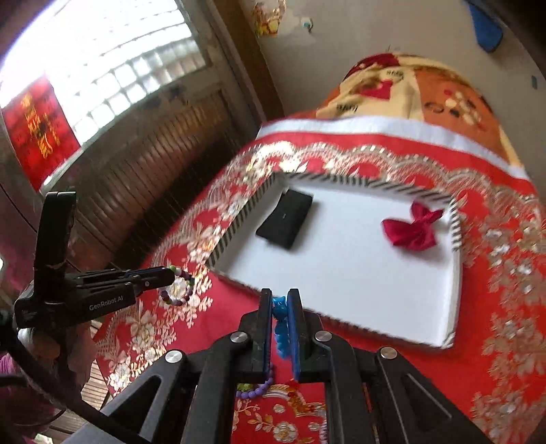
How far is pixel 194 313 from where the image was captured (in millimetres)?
299

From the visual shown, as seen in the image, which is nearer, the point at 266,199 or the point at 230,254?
the point at 230,254

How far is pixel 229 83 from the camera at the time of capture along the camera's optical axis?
0.58 meters

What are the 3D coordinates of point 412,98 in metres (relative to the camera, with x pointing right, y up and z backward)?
(0.330, 0.345, -0.333)

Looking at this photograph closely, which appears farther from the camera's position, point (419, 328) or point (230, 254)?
point (230, 254)

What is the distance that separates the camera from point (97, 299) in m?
0.10

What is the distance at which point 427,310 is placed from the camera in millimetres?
192

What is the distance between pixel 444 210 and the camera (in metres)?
0.25

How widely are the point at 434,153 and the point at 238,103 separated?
2.192 ft

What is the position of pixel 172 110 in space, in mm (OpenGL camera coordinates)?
(-296, 381, -470)

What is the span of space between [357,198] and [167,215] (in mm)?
526

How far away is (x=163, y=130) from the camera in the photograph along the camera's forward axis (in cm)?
47.4

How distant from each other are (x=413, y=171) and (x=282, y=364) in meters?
0.38

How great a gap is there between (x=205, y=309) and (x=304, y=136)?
41.7 cm

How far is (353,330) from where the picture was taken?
0.20 meters

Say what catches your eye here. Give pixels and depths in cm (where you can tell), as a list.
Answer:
- black pouch (285, 218): 31.7 cm
- purple bead bracelet (258, 390)
- red bow (411, 227): 24.4 cm
- blue bead bracelet (279, 314)

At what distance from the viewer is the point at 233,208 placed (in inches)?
16.87

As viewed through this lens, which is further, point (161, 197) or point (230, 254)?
point (161, 197)
